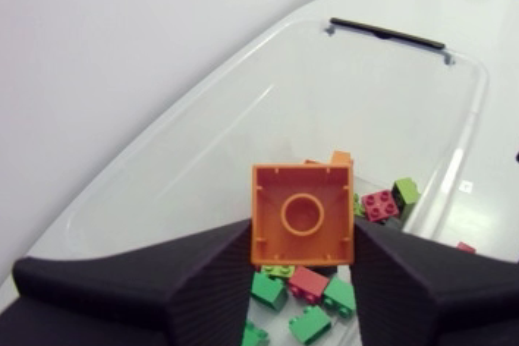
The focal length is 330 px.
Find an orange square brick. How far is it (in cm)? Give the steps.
Pixel: (304, 214)
Endpoints: (252, 215), (352, 215)
Span in the image = 352 − 252 = 100 px
Physical span ≈ 3.2 cm
Distance from the camera = focal length × physical span / span in the image = 330 × 3.2 / 100 = 10.6 cm
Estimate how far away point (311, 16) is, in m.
0.692
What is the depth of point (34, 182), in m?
0.357
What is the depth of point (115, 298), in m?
0.035
